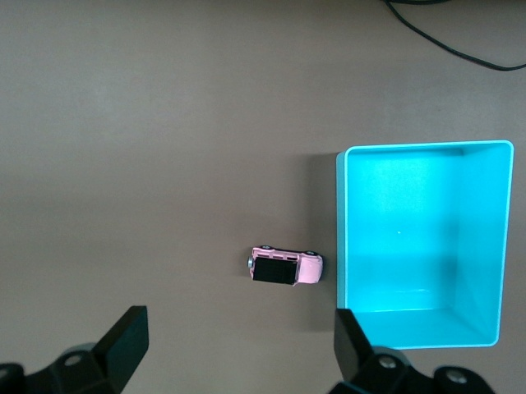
width of the pink jeep toy seen at (271,264) in scene - 5.3 cm
object length the pink jeep toy seen at (271,264) - 12.9 cm
